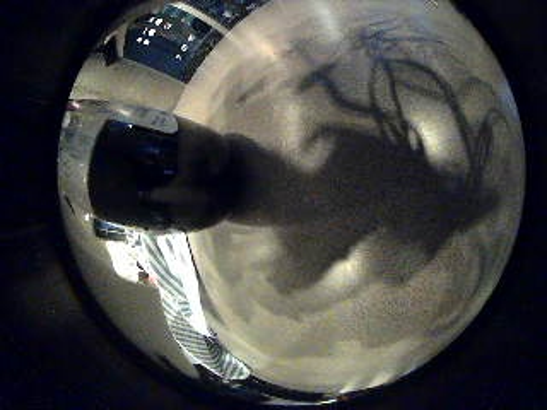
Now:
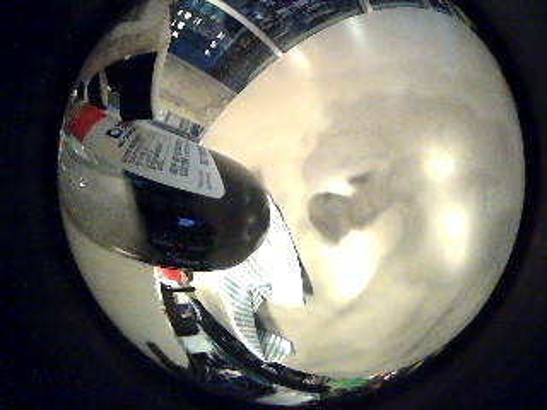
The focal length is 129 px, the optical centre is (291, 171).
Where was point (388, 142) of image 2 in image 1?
[292, 53]
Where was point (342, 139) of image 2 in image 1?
[233, 81]
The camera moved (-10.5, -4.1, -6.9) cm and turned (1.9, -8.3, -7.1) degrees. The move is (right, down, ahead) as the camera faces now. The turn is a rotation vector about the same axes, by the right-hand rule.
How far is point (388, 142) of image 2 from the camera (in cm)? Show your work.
In image 1: (292, 53)
Lens distortion: too large to triangulate
Estimated depth ≈ 13.8 cm
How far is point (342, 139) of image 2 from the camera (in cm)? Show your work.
In image 1: (233, 81)
Lens distortion: too large to triangulate
Estimated depth ≈ 17.9 cm
